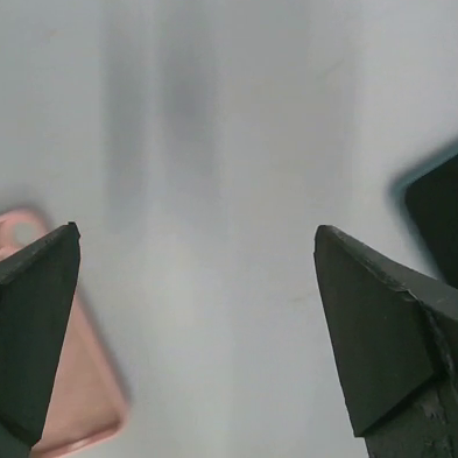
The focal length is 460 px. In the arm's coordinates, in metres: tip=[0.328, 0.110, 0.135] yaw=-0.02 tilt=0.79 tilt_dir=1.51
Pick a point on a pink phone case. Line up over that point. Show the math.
Pink phone case: pixel (86, 411)
Where the gripper would land: (192, 190)
Error right in the image ≈ -0.067 m
Error up in the image ≈ -0.138 m
Image right, in the arm's axes = (cos(yaw), sin(yaw)) = (cos(-0.02), sin(-0.02)) = (1.000, -0.020)
Image up, in the arm's axes = (-sin(yaw), cos(yaw)) = (0.020, 1.000)
Move = error right · image right + error up · image up = -0.067 · (1.000, -0.020) + (-0.138) · (0.020, 1.000) = (-0.070, -0.137) m
Target = tip + move = (0.328, 0.110) + (-0.070, -0.137) = (0.258, -0.027) m
Distance to move = √((-0.070)² + (-0.137)²) = 0.154 m
Already lined up (within 0.02 m)? 0.154 ≥ 0.02, so no
